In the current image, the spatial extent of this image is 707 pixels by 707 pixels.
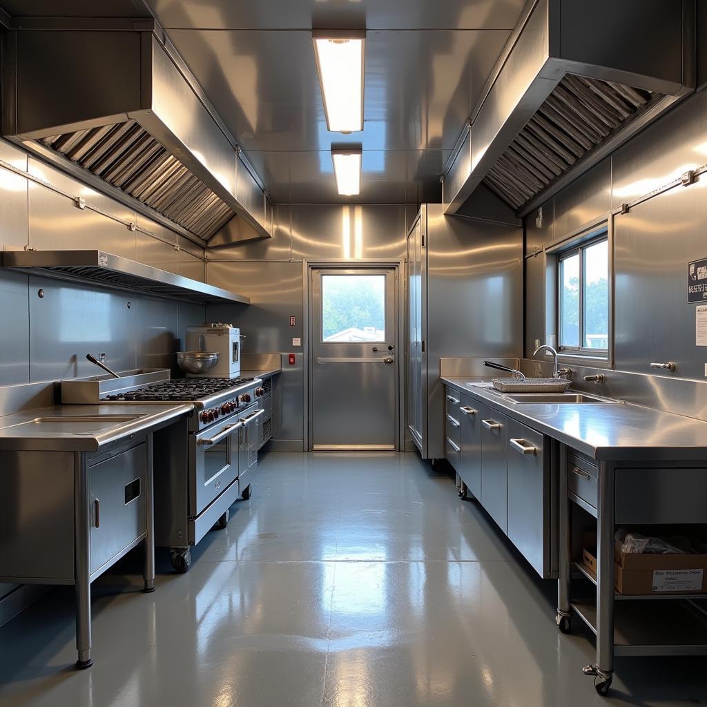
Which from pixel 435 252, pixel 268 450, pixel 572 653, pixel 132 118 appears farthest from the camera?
pixel 268 450

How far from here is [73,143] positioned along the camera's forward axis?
9.11 ft

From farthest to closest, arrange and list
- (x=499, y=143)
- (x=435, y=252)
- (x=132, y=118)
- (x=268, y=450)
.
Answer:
(x=268, y=450) → (x=435, y=252) → (x=499, y=143) → (x=132, y=118)

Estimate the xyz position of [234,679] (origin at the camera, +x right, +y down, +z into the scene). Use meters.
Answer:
(-0.42, 1.16, 1.88)

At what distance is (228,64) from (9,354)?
1901 mm

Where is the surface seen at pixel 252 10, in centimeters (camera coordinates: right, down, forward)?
(-47, -160, 246)

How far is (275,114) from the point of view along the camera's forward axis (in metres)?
3.57

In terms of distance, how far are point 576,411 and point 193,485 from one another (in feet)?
6.53

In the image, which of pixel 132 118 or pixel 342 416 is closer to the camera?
pixel 132 118

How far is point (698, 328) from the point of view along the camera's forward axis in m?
2.30

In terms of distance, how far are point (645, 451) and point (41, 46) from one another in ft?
10.1

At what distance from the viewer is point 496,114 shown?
2.96 meters

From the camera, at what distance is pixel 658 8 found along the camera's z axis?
7.53 ft

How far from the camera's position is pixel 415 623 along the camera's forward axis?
7.38 ft

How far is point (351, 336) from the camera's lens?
232 inches

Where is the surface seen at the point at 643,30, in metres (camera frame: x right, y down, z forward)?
(1.24, -1.38, 2.26)

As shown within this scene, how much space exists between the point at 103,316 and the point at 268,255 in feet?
8.63

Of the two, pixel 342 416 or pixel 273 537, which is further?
pixel 342 416

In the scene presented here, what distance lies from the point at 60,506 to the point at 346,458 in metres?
3.68

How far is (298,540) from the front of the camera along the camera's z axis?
10.5 feet

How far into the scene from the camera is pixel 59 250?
2.42 metres

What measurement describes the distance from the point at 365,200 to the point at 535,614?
4423 mm

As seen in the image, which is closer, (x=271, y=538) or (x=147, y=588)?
(x=147, y=588)
